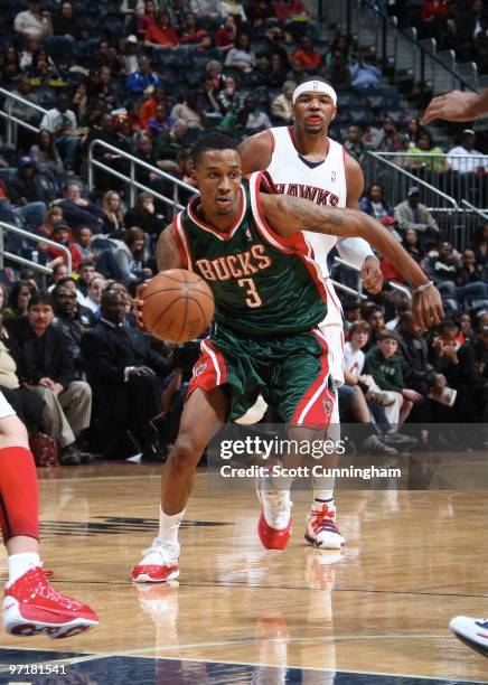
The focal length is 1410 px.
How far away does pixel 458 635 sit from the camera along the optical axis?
4.23 metres

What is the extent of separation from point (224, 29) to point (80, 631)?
17.1 metres

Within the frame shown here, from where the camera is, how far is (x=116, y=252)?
1386 centimetres

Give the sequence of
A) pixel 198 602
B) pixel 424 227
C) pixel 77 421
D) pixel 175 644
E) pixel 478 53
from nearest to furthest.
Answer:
pixel 175 644, pixel 198 602, pixel 77 421, pixel 424 227, pixel 478 53

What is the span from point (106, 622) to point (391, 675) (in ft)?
4.21

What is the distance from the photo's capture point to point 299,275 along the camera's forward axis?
21.0ft

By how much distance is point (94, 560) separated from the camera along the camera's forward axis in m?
6.61

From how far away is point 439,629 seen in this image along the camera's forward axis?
4.88 meters

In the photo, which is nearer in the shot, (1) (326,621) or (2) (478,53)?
(1) (326,621)

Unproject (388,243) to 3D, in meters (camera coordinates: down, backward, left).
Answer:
(-0.41, -5.79, -0.59)

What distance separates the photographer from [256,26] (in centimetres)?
2131

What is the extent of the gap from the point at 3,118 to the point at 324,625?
1232cm

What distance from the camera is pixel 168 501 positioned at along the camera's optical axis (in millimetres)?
6129

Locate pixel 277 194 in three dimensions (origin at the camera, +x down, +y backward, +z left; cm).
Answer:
(-66, -628, -15)

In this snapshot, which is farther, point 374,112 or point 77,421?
point 374,112

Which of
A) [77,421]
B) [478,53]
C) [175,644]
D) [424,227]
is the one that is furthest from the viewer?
[478,53]

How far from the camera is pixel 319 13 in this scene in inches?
899

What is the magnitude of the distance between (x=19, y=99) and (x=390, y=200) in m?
5.26

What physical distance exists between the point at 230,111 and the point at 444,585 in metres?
13.5

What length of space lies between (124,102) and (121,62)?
0.83 meters

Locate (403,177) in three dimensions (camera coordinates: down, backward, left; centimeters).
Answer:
(-218, -1861, -210)

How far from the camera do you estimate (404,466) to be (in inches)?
488

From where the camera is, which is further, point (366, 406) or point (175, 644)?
point (366, 406)
